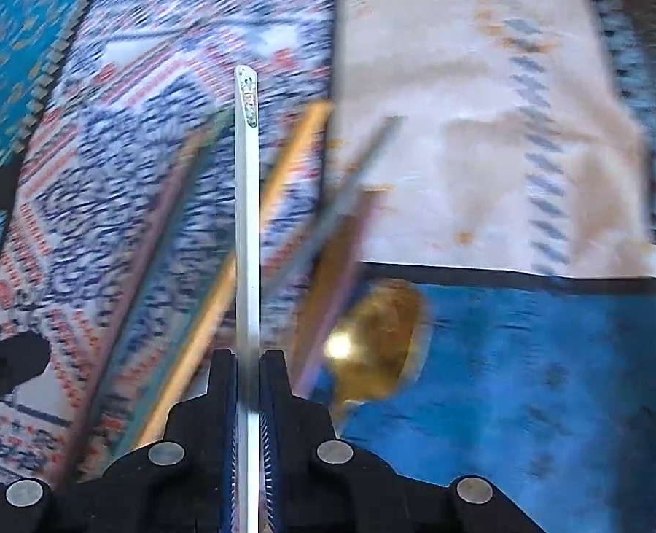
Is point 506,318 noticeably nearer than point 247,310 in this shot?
No

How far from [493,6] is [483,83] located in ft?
0.201

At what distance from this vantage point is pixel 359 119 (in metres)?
0.198

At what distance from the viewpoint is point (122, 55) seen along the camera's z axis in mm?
222

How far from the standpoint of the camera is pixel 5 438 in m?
0.170

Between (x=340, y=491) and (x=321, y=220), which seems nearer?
(x=340, y=491)

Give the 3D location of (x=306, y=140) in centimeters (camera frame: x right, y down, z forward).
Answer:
(-0.8, -5.5, 19.0)

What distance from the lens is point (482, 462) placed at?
0.530ft

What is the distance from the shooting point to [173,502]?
0.068 meters

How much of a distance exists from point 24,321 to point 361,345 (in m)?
0.163

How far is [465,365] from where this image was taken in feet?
0.563

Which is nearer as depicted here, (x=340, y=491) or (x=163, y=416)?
(x=340, y=491)

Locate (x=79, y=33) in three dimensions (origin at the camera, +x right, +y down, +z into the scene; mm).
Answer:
(-155, -154, 231)

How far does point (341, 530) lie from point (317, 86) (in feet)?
0.625

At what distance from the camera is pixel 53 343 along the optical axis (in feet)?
0.598

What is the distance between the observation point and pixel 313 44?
213mm

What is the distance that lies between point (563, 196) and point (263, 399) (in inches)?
6.30

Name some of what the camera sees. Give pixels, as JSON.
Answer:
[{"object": "white chopstick", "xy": [247, 240]}]
